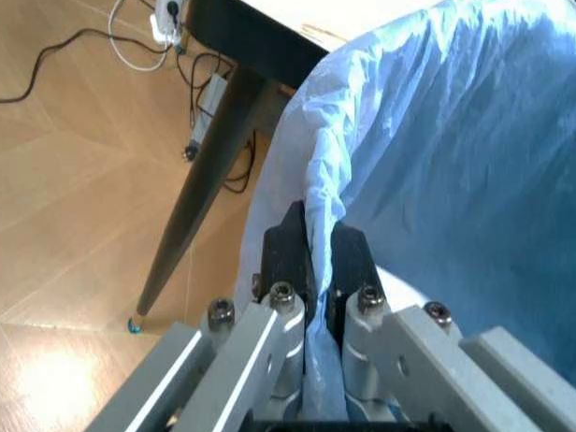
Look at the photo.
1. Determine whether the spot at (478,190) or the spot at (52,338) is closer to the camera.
The spot at (478,190).
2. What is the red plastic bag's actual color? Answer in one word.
Blue
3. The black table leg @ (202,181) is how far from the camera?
39.7 cm.
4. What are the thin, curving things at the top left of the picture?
Electrical cables
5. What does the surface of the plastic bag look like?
It is thin, shiny and wrinkled with many folds.
